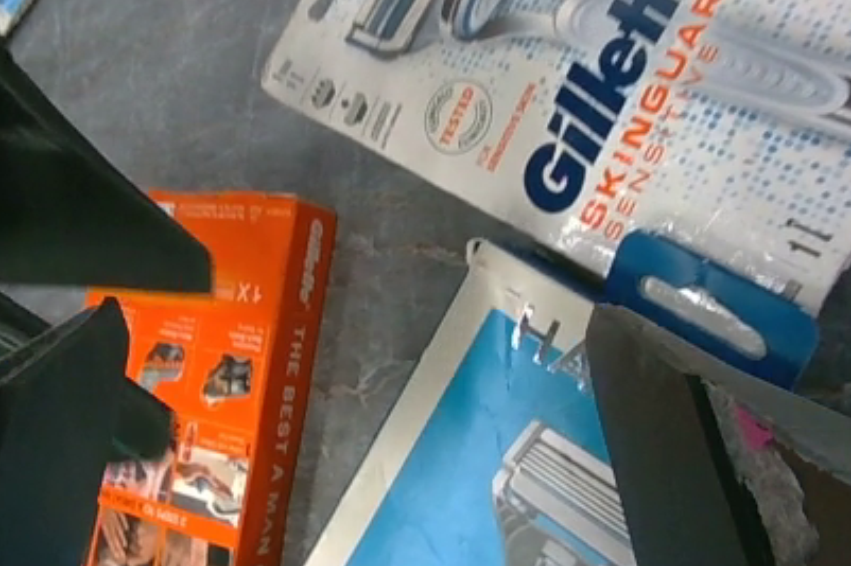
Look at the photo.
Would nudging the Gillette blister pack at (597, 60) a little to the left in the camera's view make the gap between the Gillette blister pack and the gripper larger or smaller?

smaller

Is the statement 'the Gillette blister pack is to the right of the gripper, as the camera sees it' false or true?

true

